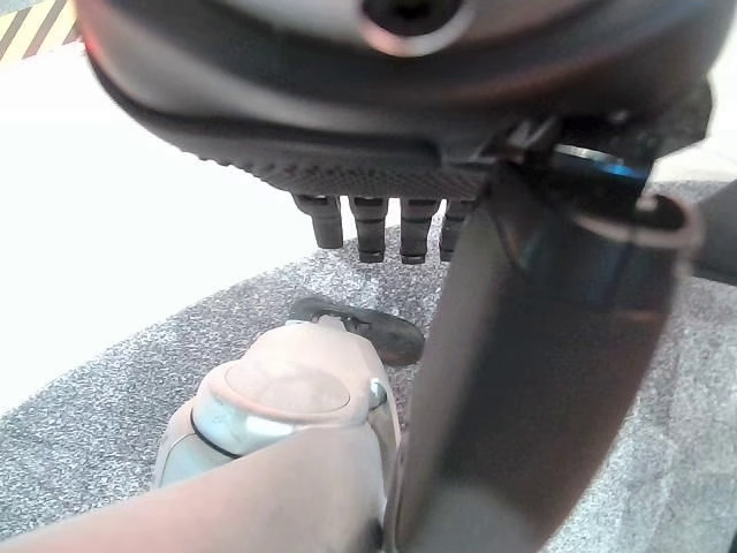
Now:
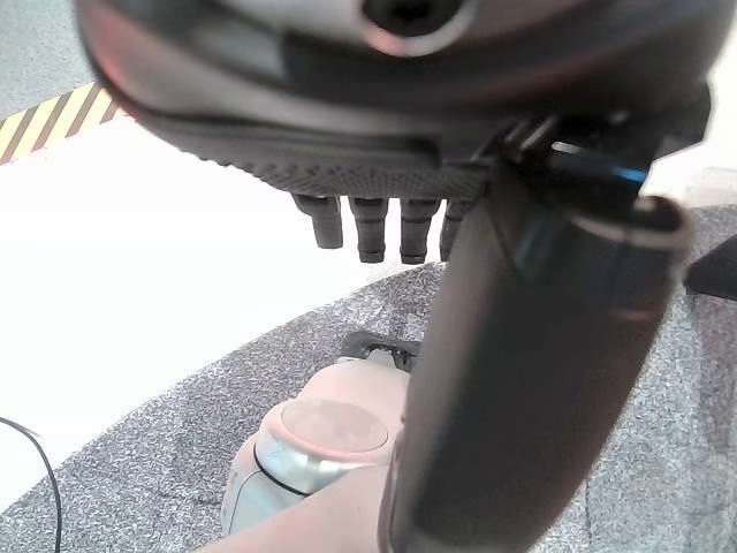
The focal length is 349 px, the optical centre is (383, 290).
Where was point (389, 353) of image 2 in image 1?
[339, 318]
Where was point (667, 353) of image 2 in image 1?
hidden
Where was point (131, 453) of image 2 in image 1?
[56, 422]
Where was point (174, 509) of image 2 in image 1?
[104, 482]
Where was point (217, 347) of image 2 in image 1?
[151, 310]
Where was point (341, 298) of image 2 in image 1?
[291, 263]
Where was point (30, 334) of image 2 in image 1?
out of view
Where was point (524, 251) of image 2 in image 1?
on the gripper
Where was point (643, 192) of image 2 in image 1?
on the gripper
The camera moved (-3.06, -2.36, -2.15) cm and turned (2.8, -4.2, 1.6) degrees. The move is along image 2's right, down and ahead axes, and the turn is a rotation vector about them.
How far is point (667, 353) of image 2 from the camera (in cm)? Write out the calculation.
Match in image 1: hidden, so can't triangulate
Estimated depth: about 51.1 cm
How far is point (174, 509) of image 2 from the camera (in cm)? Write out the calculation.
Match in image 1: (104, 482)
Lens distortion: small
Corrected for the turn = (104, 482) rotated by (-2.8, 4.2, -1.6) degrees = (142, 501)
Shift in x = 142 - 174 = -32 px
Pixels from centre = 142 - 383 = -241 px
Depth = (focal length * move right - pixels from centre * move ahead) / shift = (349 * (-3.06) - (-241) * (-2.15)) / (-32) = (-1067.94 - 518.15) / (-32) = -1586.09 / (-32) = 49.6 cm
